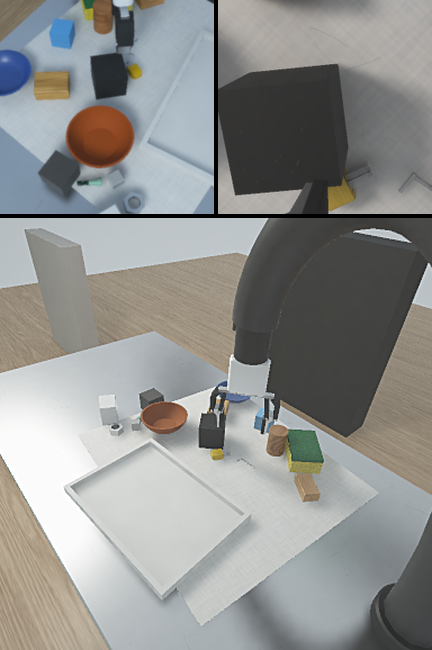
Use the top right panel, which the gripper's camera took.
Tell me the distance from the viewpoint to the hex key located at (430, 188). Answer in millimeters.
I'd say 222 mm.
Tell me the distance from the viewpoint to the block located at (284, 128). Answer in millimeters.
I'd say 173 mm.
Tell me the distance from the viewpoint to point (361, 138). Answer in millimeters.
I'd say 222 mm.
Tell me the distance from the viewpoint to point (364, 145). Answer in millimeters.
I'd say 223 mm.
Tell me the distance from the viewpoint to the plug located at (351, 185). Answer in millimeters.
I'd say 217 mm.
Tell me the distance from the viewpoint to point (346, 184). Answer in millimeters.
I'd say 216 mm.
